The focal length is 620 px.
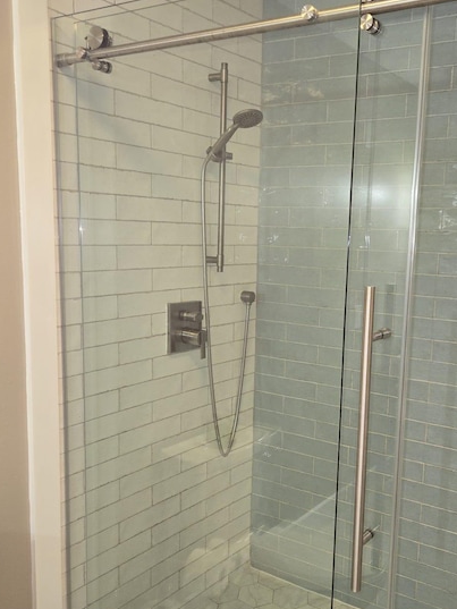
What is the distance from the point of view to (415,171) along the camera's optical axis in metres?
1.62

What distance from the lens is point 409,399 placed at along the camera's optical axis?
93.2 inches

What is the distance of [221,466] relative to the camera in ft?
6.03

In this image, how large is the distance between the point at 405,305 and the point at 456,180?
0.76 meters

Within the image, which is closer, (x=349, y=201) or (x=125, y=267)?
(x=349, y=201)

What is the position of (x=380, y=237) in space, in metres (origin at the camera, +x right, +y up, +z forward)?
(0.39, 0.17, 1.59)

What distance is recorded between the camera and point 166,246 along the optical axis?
6.33ft

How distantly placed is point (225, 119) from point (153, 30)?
37 cm

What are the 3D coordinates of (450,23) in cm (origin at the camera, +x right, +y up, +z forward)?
(78, 98, 219)

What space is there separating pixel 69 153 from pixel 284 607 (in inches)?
58.5

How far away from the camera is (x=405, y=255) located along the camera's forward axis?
1656mm

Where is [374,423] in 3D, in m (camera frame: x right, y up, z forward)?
(0.38, -0.31, 1.59)

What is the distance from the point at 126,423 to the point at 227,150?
92 centimetres

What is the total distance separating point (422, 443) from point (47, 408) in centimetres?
138

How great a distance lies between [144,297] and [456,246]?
1128 millimetres

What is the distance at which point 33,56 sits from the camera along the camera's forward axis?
1857 mm

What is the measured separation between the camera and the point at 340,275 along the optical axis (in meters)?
1.56

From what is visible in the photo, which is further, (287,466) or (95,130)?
(95,130)

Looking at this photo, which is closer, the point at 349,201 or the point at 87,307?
the point at 349,201

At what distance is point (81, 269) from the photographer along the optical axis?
206 centimetres

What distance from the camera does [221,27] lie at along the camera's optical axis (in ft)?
5.72
